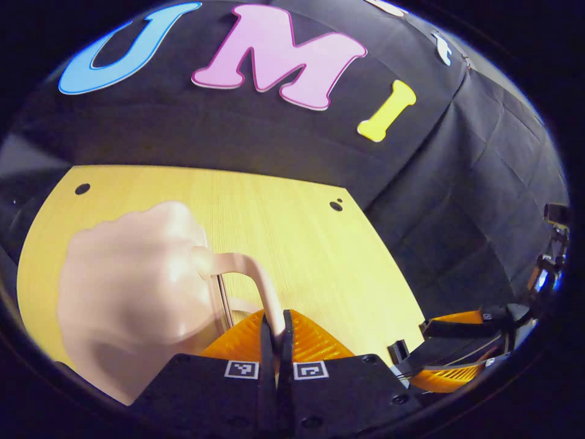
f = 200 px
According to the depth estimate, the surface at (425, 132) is 606 mm from the camera.
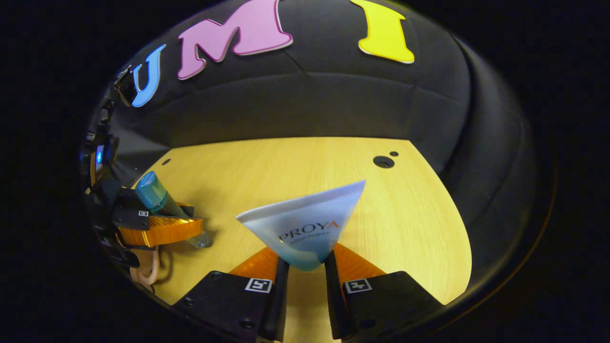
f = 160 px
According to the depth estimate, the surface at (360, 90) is 333 mm from the camera.
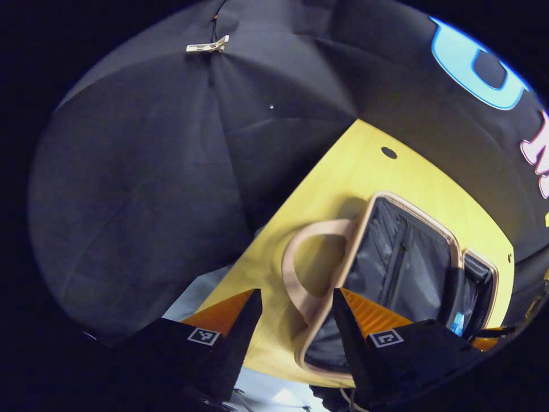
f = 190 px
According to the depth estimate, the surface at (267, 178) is 590 mm from the camera.
